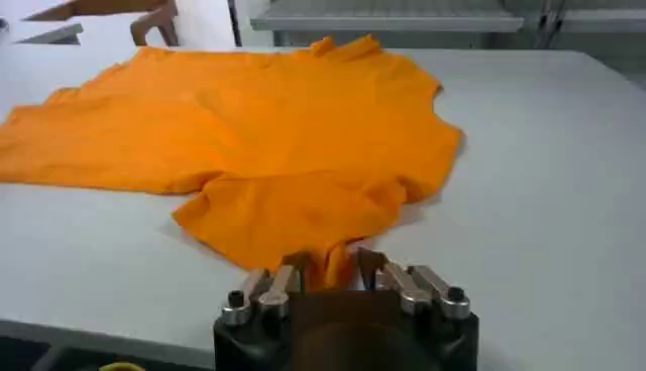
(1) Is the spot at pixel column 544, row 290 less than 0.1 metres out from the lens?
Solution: no
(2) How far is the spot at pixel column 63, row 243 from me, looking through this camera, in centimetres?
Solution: 25.8 centimetres
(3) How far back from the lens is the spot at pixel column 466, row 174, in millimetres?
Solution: 309 millimetres
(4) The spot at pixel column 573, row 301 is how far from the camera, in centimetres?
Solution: 20.3 centimetres
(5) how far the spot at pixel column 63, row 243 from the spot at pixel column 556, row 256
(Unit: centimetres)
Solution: 36.7 centimetres
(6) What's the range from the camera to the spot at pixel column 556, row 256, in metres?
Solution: 0.231 metres
